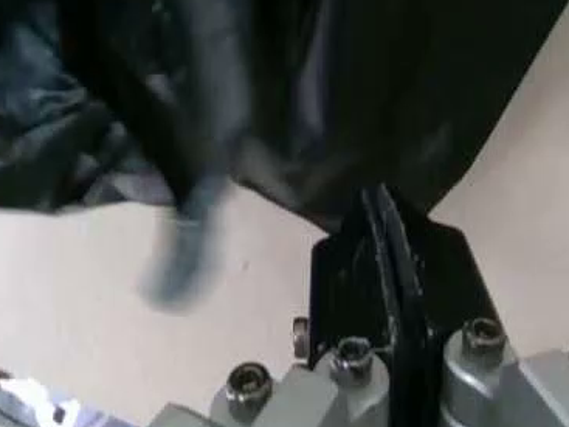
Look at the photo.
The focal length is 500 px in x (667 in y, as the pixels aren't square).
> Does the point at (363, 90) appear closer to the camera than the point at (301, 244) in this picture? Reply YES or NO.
YES
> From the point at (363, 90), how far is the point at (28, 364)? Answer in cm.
50.9 cm
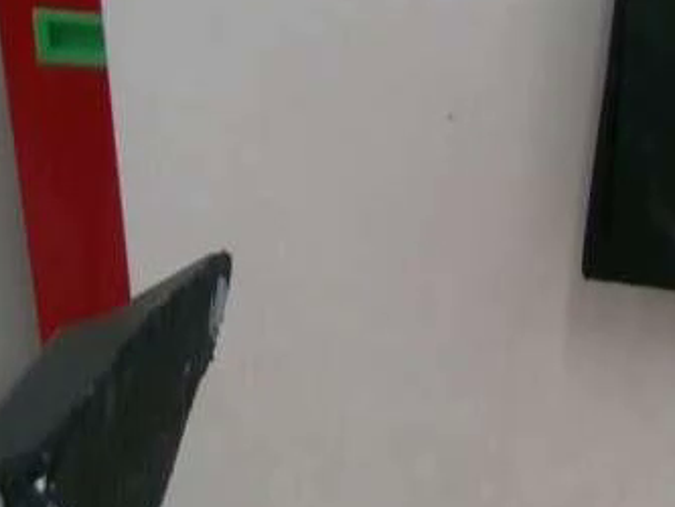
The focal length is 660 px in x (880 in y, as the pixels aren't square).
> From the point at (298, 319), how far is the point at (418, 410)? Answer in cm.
12.7 cm
